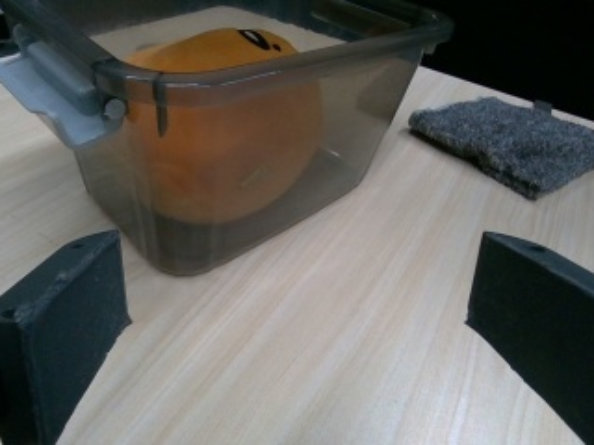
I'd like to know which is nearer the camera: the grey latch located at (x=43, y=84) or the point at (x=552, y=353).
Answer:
The point at (x=552, y=353).
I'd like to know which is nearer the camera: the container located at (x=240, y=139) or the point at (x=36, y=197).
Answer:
The container located at (x=240, y=139).
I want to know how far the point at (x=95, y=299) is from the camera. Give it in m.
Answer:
0.078 metres.
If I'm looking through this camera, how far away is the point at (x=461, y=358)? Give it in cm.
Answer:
22.8 centimetres.
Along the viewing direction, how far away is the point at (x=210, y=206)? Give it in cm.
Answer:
20.3 centimetres.
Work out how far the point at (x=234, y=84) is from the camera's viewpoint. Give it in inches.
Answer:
5.9 inches.
